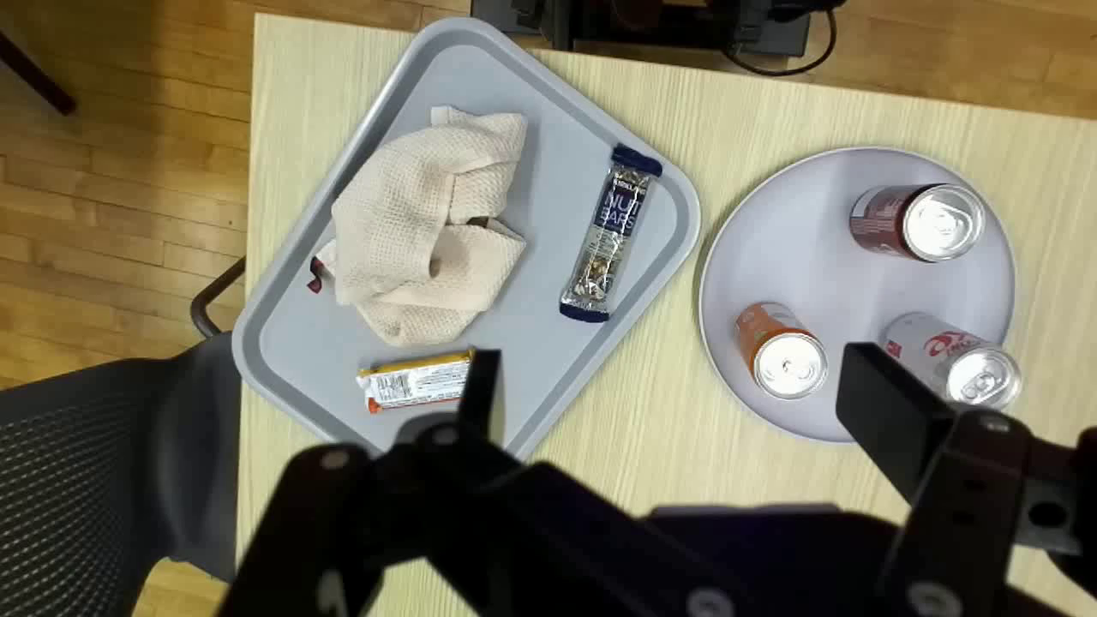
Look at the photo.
Q: From this view, does the cream cloth @ (421, 268) appear narrower than 2.7 inches?
A: nope
Q: Compared to the round plate @ (786, 255), is the cream cloth @ (421, 268) more to the left or to the right in this photo?
A: left
Q: quick one: does the round plate @ (786, 255) move right or left to get to the gray tray @ (306, 341)?
A: left
